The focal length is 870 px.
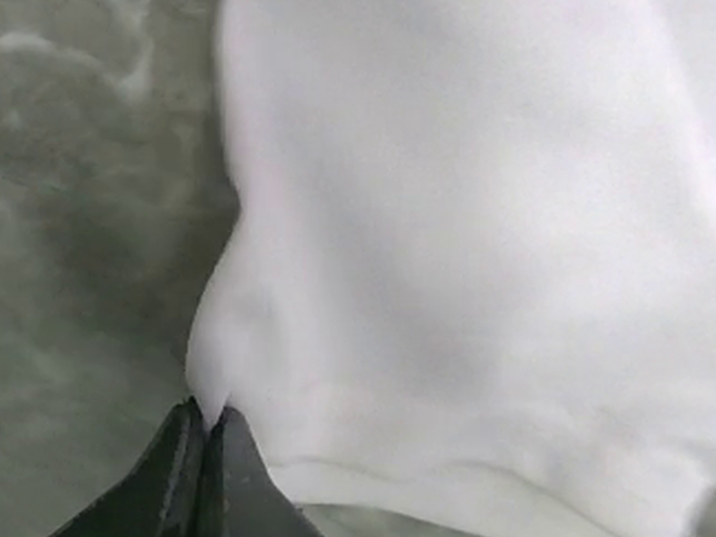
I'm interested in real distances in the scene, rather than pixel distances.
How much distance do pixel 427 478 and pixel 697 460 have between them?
0.069 m

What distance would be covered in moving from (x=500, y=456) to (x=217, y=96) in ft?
0.347

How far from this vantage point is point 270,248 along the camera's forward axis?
158 mm

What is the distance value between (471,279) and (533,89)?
37mm

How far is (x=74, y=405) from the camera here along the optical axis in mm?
159

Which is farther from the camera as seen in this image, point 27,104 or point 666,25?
point 666,25

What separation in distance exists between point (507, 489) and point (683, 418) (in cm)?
4.4

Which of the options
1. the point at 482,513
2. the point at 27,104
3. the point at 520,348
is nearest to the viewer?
the point at 27,104

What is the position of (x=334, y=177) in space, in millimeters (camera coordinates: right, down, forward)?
(-5, -16, 158)

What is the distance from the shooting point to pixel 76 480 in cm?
16.7

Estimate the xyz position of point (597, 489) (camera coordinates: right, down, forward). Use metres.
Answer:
(0.056, 0.053, 0.211)

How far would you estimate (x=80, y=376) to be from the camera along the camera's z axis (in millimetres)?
157

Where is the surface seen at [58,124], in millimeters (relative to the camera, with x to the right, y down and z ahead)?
(-49, -23, 137)

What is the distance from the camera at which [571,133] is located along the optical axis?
0.557ft

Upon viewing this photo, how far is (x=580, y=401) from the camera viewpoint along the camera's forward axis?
200 mm

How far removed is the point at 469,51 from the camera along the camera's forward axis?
0.512ft

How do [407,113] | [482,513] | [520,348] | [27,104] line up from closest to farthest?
1. [27,104]
2. [407,113]
3. [520,348]
4. [482,513]

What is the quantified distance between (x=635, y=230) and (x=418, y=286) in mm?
47

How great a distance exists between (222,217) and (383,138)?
1.26 inches

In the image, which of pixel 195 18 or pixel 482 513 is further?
pixel 482 513

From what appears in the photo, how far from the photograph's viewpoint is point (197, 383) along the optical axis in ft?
0.532

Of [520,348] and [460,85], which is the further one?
[520,348]

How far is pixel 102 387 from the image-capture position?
6.29 inches
